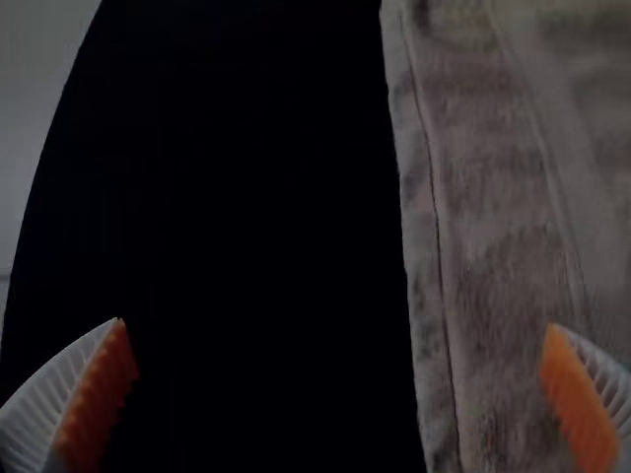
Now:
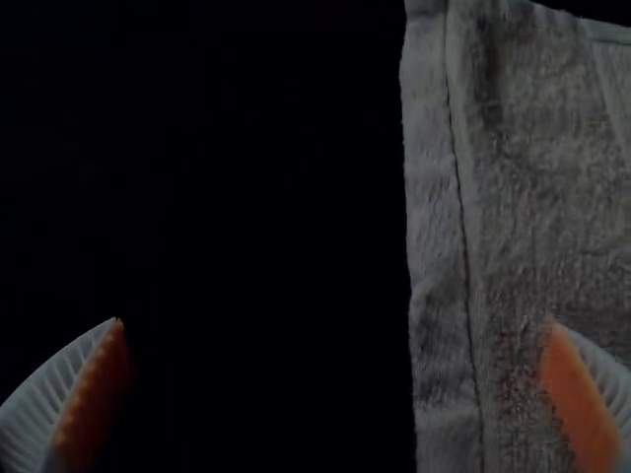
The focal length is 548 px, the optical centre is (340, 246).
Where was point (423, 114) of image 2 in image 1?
[387, 42]
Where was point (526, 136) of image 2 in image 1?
[440, 44]
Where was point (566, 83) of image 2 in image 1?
[463, 20]
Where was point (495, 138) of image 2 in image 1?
[423, 47]
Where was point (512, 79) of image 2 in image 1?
[432, 22]
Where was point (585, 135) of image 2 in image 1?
[473, 40]
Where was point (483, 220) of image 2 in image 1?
[418, 78]
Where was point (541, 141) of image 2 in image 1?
[448, 45]
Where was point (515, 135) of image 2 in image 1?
[434, 44]
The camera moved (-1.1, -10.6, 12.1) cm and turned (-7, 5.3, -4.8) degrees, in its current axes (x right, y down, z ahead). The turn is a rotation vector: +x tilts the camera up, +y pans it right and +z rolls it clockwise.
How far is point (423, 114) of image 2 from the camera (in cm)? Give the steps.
Match in image 1: (387, 42)
Lens distortion: too large to triangulate
Depth ≈ 13.8 cm
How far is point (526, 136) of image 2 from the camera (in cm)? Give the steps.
Match in image 1: (440, 44)
Lens distortion: too large to triangulate
Depth ≈ 13.5 cm
